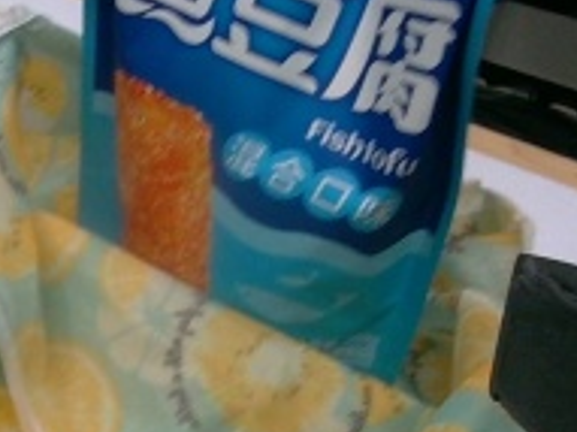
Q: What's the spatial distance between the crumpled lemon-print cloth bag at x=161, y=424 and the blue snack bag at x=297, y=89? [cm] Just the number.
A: 11.1
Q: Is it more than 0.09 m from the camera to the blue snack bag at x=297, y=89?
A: Yes
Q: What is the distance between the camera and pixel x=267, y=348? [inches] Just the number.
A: 8.3
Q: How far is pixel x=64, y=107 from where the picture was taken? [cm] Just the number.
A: 26.8
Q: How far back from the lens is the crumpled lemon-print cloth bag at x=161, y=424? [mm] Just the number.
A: 195
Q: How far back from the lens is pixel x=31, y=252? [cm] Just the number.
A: 19.6
